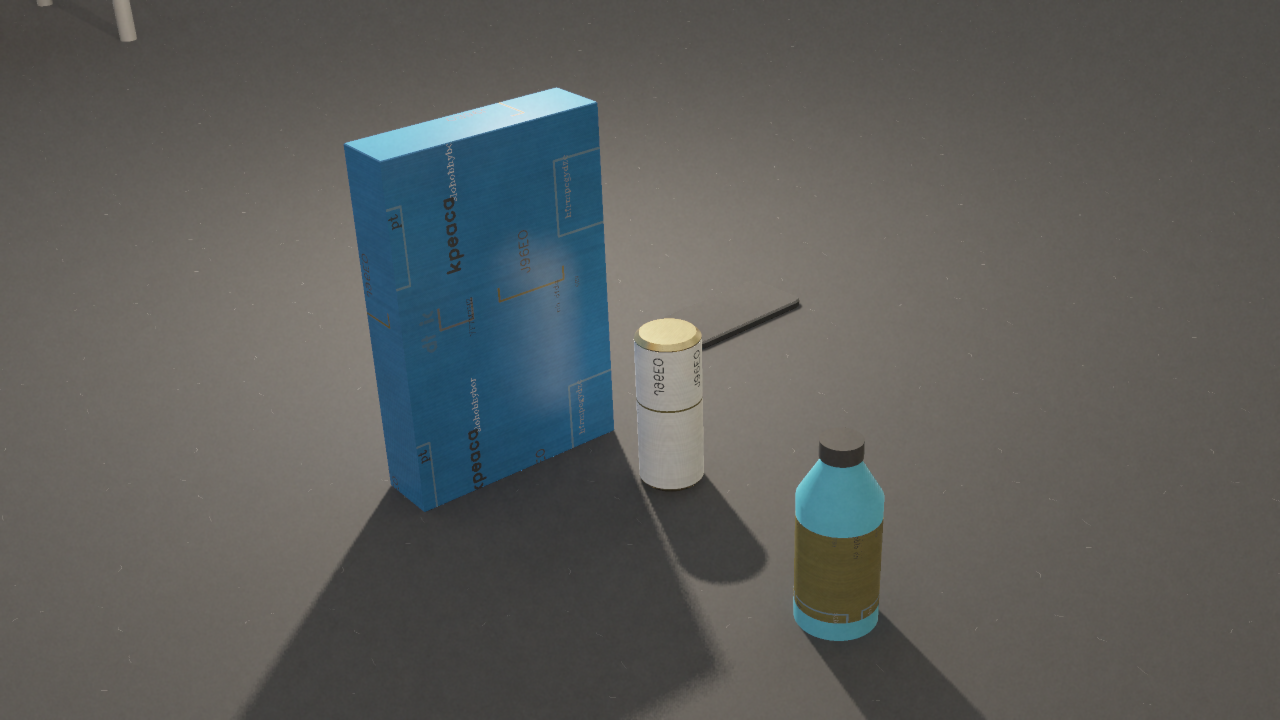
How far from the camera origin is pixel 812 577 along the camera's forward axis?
3.162 feet

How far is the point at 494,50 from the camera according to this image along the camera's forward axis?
7.661 ft

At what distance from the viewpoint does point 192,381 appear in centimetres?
135.0

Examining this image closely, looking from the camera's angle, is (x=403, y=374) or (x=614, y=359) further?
(x=614, y=359)

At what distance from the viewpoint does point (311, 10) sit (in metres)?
2.619

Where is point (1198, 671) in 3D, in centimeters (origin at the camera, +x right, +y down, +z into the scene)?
(36.8, 20.5, 93.9)

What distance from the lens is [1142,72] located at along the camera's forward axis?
2.103m

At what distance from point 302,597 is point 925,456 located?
1.687ft

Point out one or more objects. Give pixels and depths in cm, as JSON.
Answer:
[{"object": "box", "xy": [485, 290], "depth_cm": 109.8}, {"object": "bottle", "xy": [838, 541], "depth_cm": 94.1}]

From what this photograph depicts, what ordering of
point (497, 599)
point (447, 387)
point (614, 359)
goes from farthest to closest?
point (614, 359), point (447, 387), point (497, 599)

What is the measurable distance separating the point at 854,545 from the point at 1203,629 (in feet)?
0.835

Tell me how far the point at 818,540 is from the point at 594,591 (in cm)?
18.4

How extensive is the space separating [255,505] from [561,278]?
0.310 meters

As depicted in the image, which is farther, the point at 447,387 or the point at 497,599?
the point at 447,387

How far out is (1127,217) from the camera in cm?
162.1

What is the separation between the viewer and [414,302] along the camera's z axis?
1060 millimetres

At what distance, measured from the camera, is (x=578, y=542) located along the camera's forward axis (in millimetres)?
1094

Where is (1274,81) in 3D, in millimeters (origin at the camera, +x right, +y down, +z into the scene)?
(910, -400, 2043)
